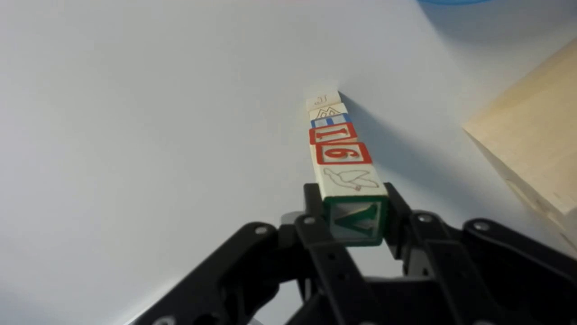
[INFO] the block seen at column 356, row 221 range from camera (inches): 6.0
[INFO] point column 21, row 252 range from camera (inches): 16.1
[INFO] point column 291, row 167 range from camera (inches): 13.7
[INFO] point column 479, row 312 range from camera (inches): 2.9
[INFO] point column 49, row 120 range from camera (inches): 12.7
